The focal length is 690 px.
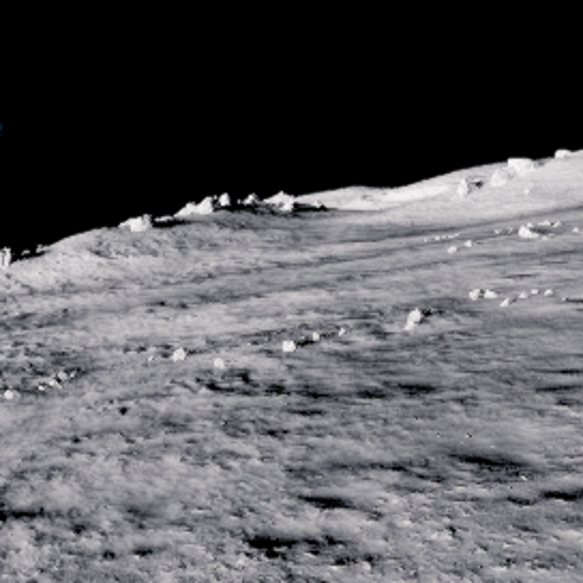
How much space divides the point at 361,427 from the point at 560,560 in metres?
4.77

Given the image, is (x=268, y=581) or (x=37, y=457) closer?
(x=268, y=581)

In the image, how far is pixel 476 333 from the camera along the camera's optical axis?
1622 cm

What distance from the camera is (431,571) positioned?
547 cm

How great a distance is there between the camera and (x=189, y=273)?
62449 mm

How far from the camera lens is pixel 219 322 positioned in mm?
28042

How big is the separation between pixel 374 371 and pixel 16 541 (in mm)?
8169

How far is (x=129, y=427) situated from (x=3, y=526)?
15.0ft

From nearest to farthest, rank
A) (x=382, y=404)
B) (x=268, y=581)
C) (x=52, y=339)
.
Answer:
(x=268, y=581) → (x=382, y=404) → (x=52, y=339)

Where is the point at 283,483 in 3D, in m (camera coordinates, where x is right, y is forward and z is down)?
(-0.10, 8.09, 2.35)

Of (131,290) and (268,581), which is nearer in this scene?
(268,581)

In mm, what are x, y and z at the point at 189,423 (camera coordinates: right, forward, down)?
(-1858, 12040, 2416)

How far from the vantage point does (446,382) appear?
12.0 m

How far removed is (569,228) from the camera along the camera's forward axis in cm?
4304

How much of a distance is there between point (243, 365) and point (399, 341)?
3832mm

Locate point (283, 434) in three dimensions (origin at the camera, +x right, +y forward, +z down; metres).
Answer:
(-0.14, 10.33, 2.22)

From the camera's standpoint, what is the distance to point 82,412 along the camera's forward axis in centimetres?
1486

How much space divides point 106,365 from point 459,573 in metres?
18.7

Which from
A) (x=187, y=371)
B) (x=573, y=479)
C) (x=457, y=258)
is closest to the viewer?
(x=573, y=479)

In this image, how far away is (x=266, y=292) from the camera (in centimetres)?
3665

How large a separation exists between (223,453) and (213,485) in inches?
54.6

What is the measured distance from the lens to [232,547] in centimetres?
641

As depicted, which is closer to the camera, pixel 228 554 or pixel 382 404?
pixel 228 554
